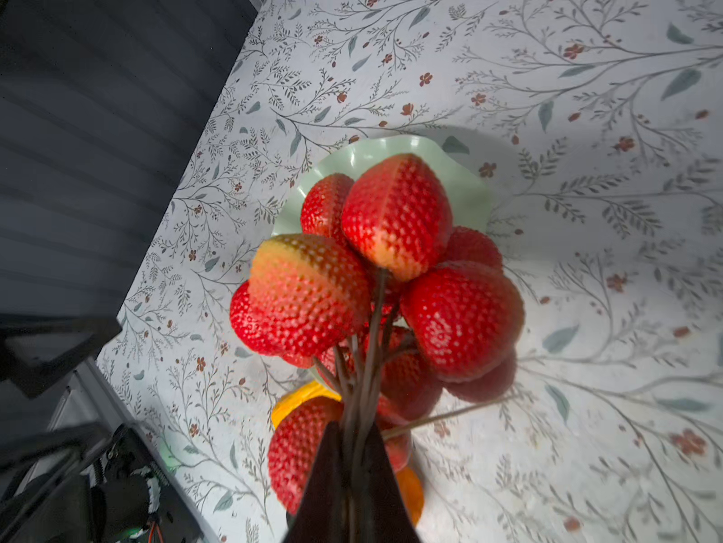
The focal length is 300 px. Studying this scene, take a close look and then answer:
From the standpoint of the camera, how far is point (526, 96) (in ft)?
1.016

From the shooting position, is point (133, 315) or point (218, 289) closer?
point (218, 289)

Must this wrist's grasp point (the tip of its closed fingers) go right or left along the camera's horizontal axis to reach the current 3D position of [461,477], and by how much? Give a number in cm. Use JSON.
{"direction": "right", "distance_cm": 8.7}

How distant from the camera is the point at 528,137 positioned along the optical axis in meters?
0.300

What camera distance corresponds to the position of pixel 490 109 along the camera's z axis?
1.060 ft

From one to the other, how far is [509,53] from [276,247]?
369 millimetres

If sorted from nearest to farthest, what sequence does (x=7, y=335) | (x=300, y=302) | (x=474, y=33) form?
(x=300, y=302)
(x=7, y=335)
(x=474, y=33)

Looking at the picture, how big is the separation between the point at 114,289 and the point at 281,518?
1.653 feet

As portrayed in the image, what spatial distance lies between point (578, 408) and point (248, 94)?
59.4 cm

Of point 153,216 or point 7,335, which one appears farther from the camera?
point 153,216

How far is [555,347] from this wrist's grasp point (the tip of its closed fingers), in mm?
228

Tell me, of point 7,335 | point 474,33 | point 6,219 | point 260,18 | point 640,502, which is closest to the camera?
point 7,335

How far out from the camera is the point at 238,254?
0.437 metres

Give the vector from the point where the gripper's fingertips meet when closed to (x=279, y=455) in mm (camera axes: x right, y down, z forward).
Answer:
(-22, 5, 0)

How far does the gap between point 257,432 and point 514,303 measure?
14.04 inches

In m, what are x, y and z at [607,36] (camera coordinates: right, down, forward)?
(0.232, -0.208, 0.289)

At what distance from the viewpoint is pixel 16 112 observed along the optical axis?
39.4cm

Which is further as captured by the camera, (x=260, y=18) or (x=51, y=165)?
(x=260, y=18)

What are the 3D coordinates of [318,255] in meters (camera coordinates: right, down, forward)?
(-0.013, -0.004, 0.086)

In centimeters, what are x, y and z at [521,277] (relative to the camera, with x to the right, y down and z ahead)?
(14.3, 0.4, 27.7)

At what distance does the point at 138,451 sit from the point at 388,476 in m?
0.511

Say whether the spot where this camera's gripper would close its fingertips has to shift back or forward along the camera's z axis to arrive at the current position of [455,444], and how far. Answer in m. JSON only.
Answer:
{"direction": "forward", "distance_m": 0.175}

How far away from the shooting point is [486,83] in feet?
1.088

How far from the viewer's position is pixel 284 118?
0.460 meters

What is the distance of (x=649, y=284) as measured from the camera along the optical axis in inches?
9.39

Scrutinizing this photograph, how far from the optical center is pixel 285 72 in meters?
0.482

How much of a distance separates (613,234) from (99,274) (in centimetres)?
74.1
